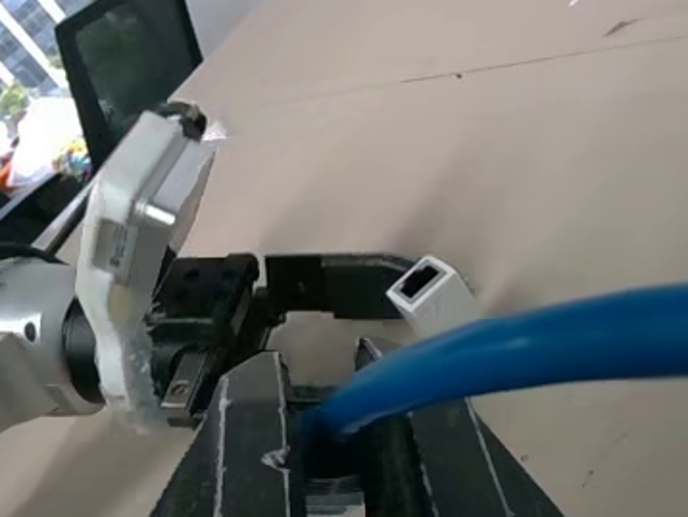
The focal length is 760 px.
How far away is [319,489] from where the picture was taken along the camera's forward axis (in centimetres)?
8.4

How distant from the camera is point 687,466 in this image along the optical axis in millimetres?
185

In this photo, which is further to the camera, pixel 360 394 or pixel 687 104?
pixel 687 104

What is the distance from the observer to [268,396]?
0.08 meters

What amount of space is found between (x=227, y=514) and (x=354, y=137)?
35.9 cm

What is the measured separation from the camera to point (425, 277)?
25.2 centimetres

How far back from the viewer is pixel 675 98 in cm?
28.5

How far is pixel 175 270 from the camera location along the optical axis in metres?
0.28

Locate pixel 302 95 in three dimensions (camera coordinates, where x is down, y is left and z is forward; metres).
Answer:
(-0.107, 0.028, 0.504)

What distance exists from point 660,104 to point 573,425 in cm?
13.7

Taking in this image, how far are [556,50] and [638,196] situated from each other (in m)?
0.12

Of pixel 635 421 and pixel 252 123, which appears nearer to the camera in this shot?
pixel 635 421

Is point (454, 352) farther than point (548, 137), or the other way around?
point (548, 137)

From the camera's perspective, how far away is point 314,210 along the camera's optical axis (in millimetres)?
379

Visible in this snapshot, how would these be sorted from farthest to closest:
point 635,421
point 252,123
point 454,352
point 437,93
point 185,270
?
point 252,123 → point 437,93 → point 185,270 → point 635,421 → point 454,352

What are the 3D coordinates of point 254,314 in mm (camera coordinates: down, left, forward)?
(21, 33, 275)

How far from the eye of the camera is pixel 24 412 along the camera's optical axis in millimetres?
282

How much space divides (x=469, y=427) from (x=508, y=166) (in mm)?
249

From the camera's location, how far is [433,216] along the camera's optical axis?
0.32m

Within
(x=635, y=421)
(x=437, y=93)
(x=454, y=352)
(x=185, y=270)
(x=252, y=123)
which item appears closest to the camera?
(x=454, y=352)

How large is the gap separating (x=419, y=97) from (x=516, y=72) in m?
0.05

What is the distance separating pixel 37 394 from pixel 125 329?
7.4 centimetres

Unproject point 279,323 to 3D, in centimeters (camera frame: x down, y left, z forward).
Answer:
(2.6, 2.6, 29.4)
